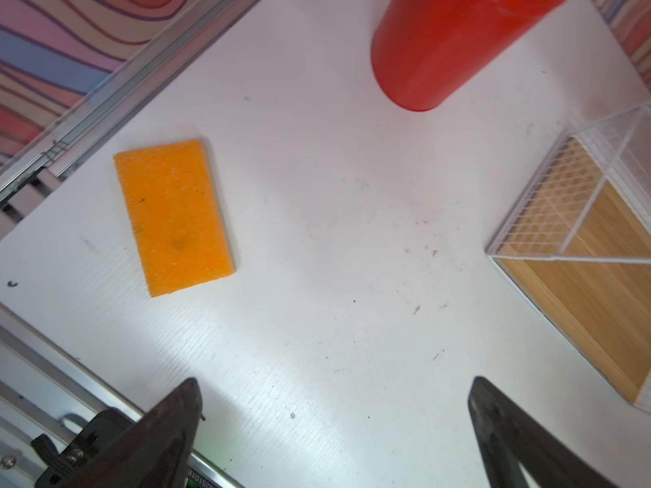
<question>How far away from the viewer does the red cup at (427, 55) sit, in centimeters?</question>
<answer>22.7 centimeters or so.</answer>
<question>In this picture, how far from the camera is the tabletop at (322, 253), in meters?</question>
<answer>I'd estimate 0.283 meters.</answer>
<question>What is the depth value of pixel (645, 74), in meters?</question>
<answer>Roughly 0.402 meters from the viewpoint.</answer>
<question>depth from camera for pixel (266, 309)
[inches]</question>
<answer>10.7 inches from the camera.</answer>
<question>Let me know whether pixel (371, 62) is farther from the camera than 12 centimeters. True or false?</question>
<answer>true</answer>
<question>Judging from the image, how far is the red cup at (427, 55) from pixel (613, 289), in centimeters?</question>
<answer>Straight line: 37.9 centimeters.</answer>
